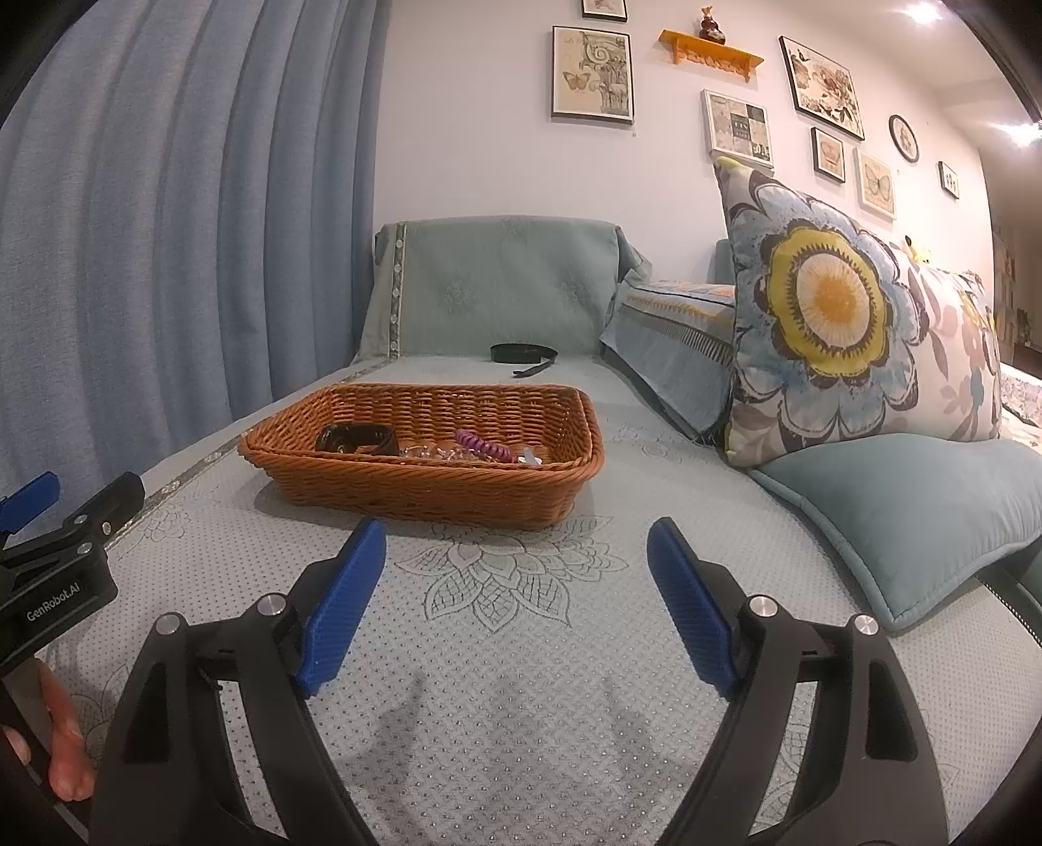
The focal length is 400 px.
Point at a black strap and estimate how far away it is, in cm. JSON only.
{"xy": [508, 353], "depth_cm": 107.4}
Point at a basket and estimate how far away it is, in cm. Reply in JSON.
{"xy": [548, 418], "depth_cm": 41.2}
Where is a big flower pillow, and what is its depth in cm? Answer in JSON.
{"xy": [852, 339], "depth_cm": 31.6}
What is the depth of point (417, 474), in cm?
24.6
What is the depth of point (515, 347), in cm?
110.8
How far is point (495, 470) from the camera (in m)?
0.245
